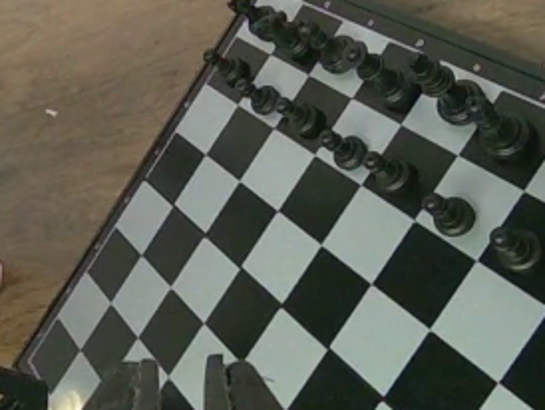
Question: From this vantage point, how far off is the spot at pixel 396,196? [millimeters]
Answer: Around 338 millimetres

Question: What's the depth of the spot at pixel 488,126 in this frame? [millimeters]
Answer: Around 298 millimetres

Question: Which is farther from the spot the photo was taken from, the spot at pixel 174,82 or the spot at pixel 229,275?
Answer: The spot at pixel 174,82

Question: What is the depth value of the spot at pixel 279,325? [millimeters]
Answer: Around 353 millimetres

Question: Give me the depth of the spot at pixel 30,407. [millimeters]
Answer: Around 358 millimetres

